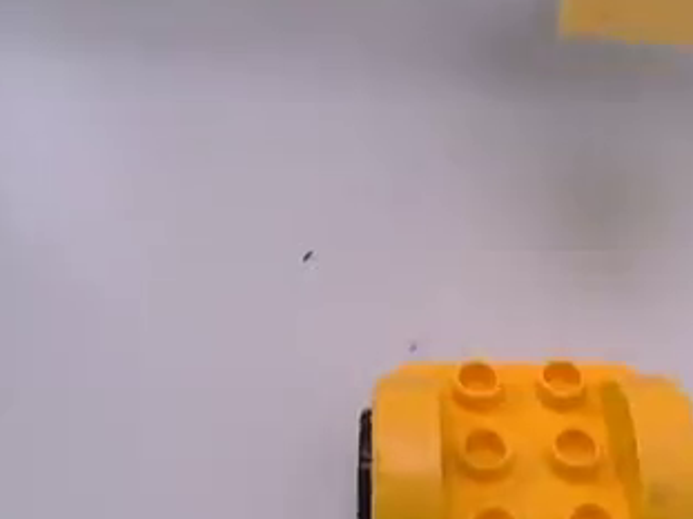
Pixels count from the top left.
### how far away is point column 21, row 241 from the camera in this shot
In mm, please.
Approx. 231 mm

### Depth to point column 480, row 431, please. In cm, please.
Approx. 15.1 cm

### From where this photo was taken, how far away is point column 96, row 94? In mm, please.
Approx. 284 mm

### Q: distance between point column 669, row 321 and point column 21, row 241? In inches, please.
Approx. 6.4 in

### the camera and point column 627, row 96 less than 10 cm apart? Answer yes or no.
No

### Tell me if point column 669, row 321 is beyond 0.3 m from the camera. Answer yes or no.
No

